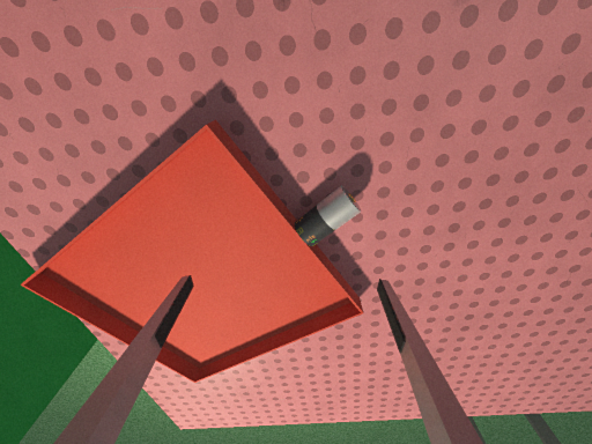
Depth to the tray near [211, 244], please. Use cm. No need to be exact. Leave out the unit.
23

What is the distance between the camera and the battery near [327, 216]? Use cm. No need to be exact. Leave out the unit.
18

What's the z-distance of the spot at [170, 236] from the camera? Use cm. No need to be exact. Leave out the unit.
22

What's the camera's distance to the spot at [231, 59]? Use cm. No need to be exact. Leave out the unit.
15

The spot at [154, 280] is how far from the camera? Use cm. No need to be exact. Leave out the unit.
25

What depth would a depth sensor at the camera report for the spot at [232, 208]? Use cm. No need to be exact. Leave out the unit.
21

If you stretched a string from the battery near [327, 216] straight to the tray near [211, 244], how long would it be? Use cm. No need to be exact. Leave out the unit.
12

